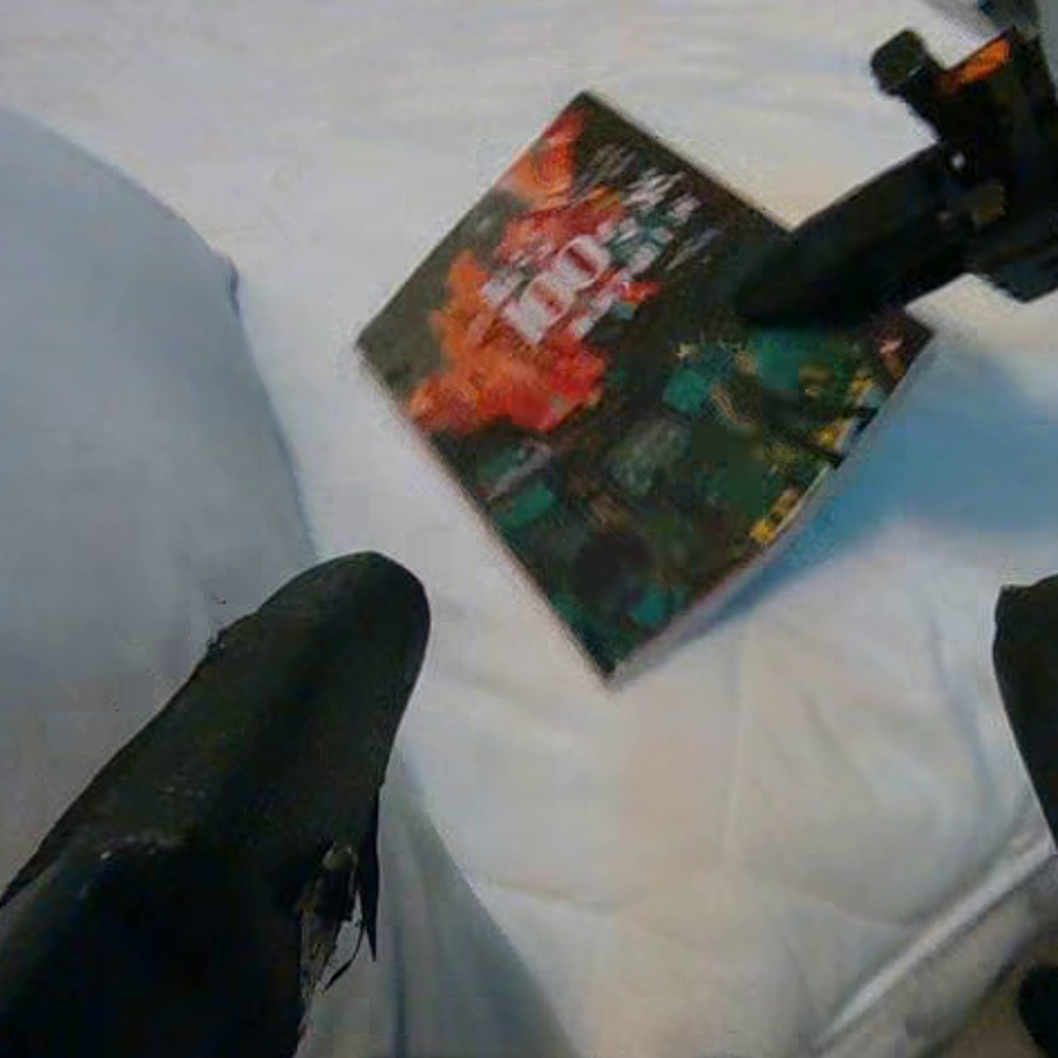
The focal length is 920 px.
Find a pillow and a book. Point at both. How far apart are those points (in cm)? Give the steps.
Pillow: pixel (99, 493), depth ≈ 20.3 cm
Book: pixel (643, 441), depth ≈ 31.3 cm
Gap across the image ≈ 12.5 cm
Depth gap = 31.3 − 20.3 = 11.0 cm
Total distance = √(gap across the image² + depth gap²) = √(12.5² + 11.0²) = 16.7 cm
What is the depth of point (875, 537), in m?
0.321
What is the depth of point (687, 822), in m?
0.280
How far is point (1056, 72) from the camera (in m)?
0.201
